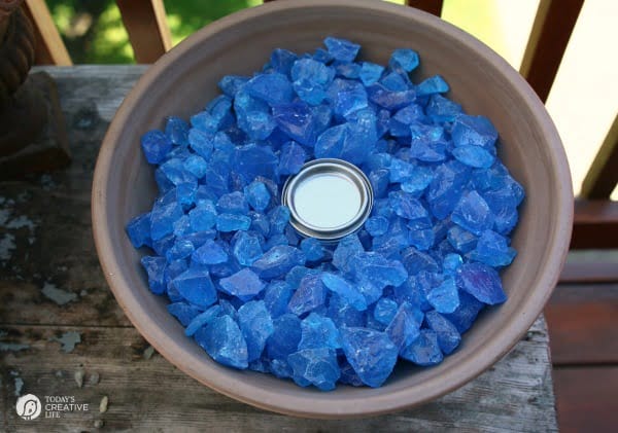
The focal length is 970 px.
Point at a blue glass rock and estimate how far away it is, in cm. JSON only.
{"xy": [369, 354], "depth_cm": 73.1}
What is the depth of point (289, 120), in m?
0.842
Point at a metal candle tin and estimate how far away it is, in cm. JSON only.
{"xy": [328, 199], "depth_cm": 84.7}
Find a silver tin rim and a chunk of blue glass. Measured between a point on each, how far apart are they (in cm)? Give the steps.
Silver tin rim: at (329, 169), depth ≈ 86.1 cm
Chunk of blue glass: at (254, 327), depth ≈ 75.4 cm
Offset across the image ≈ 14.2 cm
Depth offset = 86.1 − 75.4 = 10.7 cm
Distance = √(offset across the image² + depth offset²) = √(14.2² + 10.7²) = 17.8 cm
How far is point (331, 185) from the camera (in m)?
0.855
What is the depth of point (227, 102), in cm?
86.5
